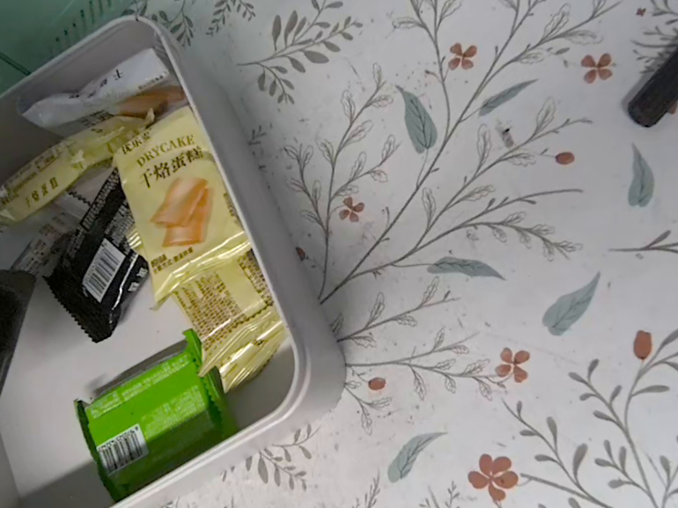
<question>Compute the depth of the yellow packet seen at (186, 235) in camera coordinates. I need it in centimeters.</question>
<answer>25.6</answer>
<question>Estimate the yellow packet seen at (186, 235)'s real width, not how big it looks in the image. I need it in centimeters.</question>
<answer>4.3</answer>
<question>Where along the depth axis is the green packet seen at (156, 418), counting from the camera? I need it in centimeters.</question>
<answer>28.1</answer>
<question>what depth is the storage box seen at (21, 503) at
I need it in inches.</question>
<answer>12.1</answer>
